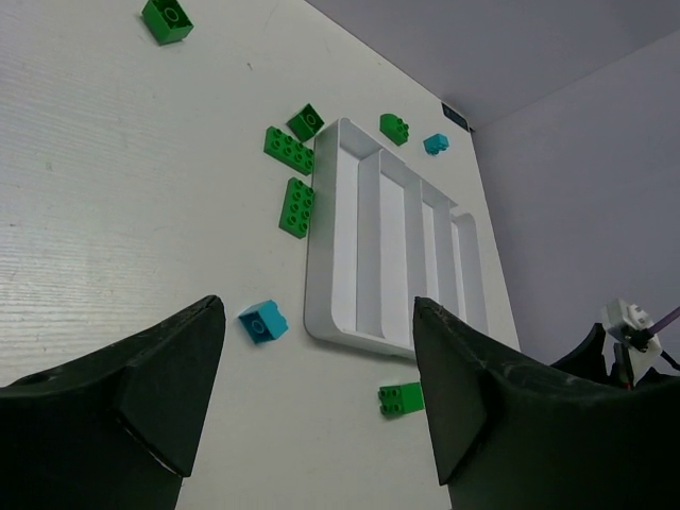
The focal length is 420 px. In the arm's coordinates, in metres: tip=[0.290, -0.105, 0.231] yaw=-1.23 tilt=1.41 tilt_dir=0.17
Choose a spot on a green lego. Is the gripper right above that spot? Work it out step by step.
Green lego: pixel (295, 213)
Going straight down, the gripper lands at: (102, 379)
Offset right in the image ≈ 0.150 m
Offset up in the image ≈ 0.194 m
Image right, in the arm's axes = (cos(yaw), sin(yaw)) = (cos(-1.23), sin(-1.23)) = (0.334, -0.942)
Image up, in the arm's axes = (-sin(yaw), cos(yaw)) = (0.942, 0.334)
Move = offset right × image right + offset up × image up = 0.150 × (0.334, -0.942) + 0.194 × (0.942, 0.334) = (0.233, -0.077) m
Goal = tip + move = (0.290, -0.105) + (0.233, -0.077) = (0.523, -0.182) m
Distance to move = √(0.233² + (-0.077)²) = 0.245 m
Lined up (within 0.02 m)? 0.245 ≥ 0.02, so no
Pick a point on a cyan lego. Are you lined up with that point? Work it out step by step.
Cyan lego: pixel (262, 321)
Going straight down, the gripper lands at: (102, 379)
Offset right in the image ≈ 0.108 m
Offset up in the image ≈ 0.059 m
Image right, in the arm's axes = (cos(yaw), sin(yaw)) = (cos(-1.23), sin(-1.23)) = (0.334, -0.942)
Image up, in the arm's axes = (-sin(yaw), cos(yaw)) = (0.942, 0.334)
Move = offset right × image right + offset up × image up = 0.108 × (0.334, -0.942) + 0.059 × (0.942, 0.334) = (0.092, -0.082) m
Goal = tip + move = (0.290, -0.105) + (0.092, -0.082) = (0.382, -0.187) m
Distance to move = √(0.092² + (-0.082)²) = 0.123 m
Lined up (within 0.02 m)? 0.123 ≥ 0.02, so no
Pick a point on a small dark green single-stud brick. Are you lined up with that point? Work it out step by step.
Small dark green single-stud brick: pixel (305, 124)
Going straight down, the gripper lands at: (102, 379)
Offset right in the image ≈ 0.143 m
Offset up in the image ≈ 0.304 m
Image right, in the arm's axes = (cos(yaw), sin(yaw)) = (cos(-1.23), sin(-1.23)) = (0.334, -0.942)
Image up, in the arm's axes = (-sin(yaw), cos(yaw)) = (0.942, 0.334)
Move = offset right × image right + offset up × image up = 0.143 × (0.334, -0.942) + 0.304 × (0.942, 0.334) = (0.334, -0.033) m
Goal = tip + move = (0.290, -0.105) + (0.334, -0.033) = (0.624, -0.138) m
Distance to move = √(0.334² + (-0.033)²) = 0.336 m
Lined up (within 0.02 m)? 0.336 ≥ 0.02, so no
